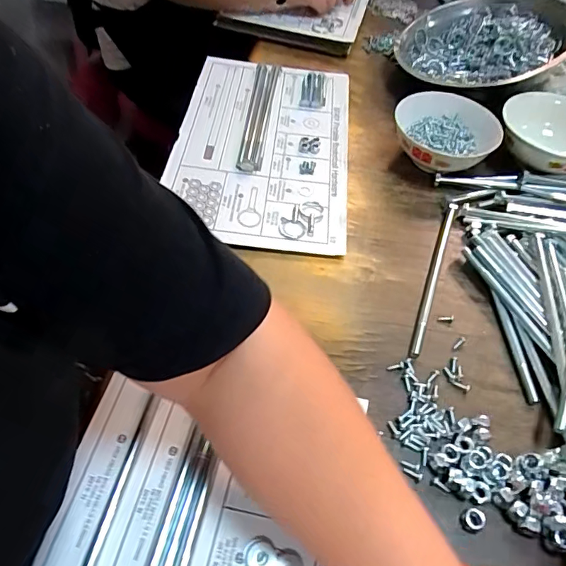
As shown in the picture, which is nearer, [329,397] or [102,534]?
[329,397]

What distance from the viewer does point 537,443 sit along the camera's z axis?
410mm

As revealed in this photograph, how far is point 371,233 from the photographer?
0.55 meters

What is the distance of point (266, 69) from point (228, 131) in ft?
0.50

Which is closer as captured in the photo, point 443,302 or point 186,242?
point 186,242

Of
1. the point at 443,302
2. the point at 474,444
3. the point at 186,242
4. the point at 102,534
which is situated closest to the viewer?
the point at 186,242

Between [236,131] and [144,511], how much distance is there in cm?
47.9

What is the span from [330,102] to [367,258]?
28.9cm

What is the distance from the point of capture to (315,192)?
577 mm

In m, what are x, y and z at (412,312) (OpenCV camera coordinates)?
(0.134, 0.030, 0.484)

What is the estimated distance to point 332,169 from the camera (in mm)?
608

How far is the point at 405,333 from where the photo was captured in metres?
0.47

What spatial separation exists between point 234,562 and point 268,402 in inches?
5.84

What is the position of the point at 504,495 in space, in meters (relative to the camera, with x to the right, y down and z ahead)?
(0.176, 0.168, 0.371)

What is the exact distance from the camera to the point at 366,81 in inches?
29.17

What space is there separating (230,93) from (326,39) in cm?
20.5

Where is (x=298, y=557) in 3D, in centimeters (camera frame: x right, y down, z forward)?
(1.1, 20.0, 34.1)

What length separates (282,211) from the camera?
54.9 centimetres

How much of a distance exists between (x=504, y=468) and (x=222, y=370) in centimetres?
25.7

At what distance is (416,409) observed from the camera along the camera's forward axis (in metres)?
0.41

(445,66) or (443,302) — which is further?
(445,66)

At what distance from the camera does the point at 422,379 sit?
0.43 meters

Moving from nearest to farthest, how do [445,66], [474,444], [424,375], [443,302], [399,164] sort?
[474,444], [424,375], [443,302], [399,164], [445,66]
